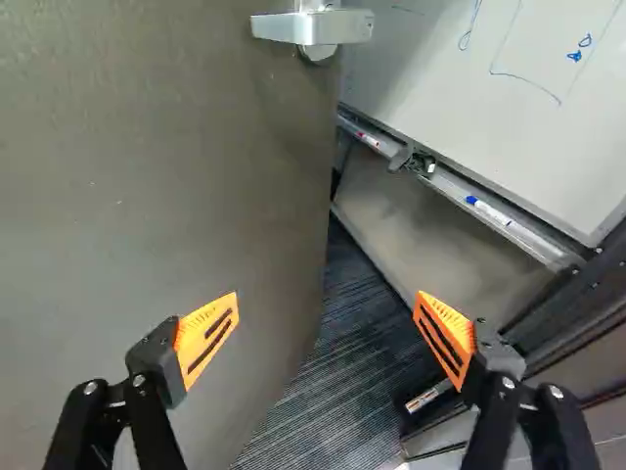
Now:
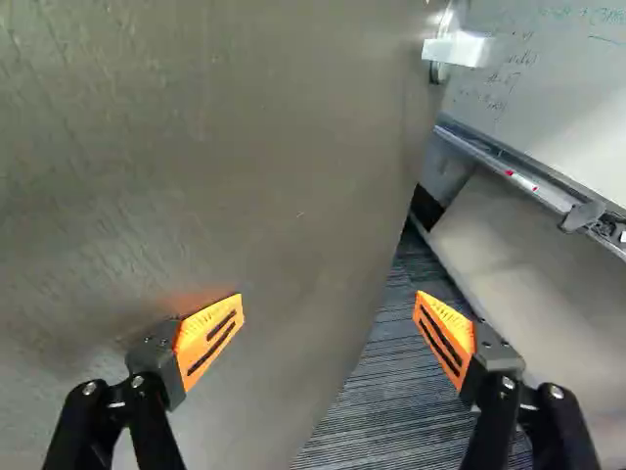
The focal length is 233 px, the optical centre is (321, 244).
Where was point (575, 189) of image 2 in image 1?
[397, 137]
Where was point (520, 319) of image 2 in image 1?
[400, 255]
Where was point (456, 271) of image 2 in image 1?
[355, 229]
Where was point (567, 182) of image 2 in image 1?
[393, 132]
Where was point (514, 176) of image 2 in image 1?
[364, 137]
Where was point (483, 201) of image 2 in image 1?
[363, 164]
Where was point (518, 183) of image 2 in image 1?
[367, 142]
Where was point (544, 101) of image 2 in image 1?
[372, 68]
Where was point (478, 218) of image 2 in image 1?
[362, 180]
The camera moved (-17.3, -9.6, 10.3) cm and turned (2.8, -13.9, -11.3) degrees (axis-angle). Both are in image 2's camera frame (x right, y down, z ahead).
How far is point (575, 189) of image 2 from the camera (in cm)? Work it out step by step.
Match in image 1: (397, 137)
Lens distortion: too large to triangulate
Depth by eye ≈ 60.6 cm
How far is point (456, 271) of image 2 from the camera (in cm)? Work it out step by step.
Match in image 1: (355, 229)
Lens distortion: small
Without the rotation = (355, 229) rotated by (-2.8, 13.9, 11.3) degrees = (417, 253)
Parallax in x = 417 − 456 = -39 px
Pixels from centre = 417 − 321 = 96 px
Depth = (focal length × move right − pixels from centre × move ahead) / parallax = (233 × (-17.3) − 96 × 10.3) / (-39) = (-4030.9 − 988.8) / (-39) = -5019.7 / (-39) = 128.7 cm
